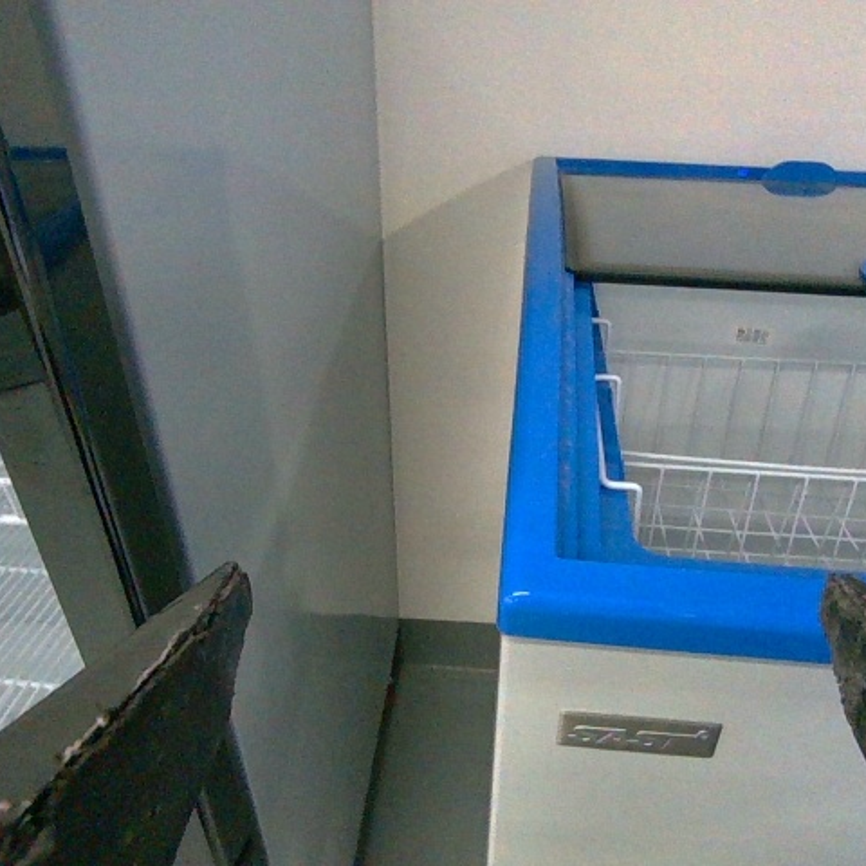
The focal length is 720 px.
the fridge at (139,338) along-axis distance ahead of gripper:
0.192 m
the fridge at (139,338) left or right of hand:
Left
